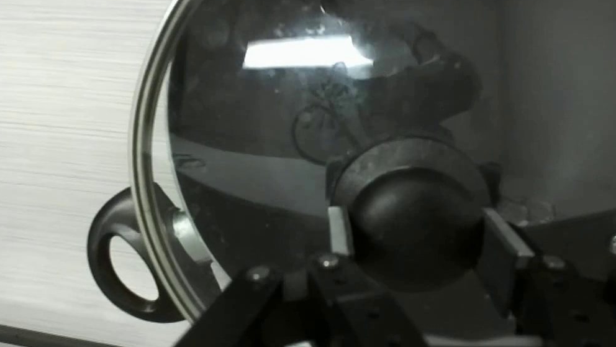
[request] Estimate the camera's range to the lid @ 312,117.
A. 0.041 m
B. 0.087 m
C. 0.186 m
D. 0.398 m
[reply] C
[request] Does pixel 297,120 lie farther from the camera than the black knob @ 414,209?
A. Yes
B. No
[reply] A
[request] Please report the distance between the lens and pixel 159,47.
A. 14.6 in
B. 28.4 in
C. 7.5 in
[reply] C
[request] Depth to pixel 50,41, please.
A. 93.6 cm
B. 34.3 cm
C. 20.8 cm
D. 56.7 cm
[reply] B
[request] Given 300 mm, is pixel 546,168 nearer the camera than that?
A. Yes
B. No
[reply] A
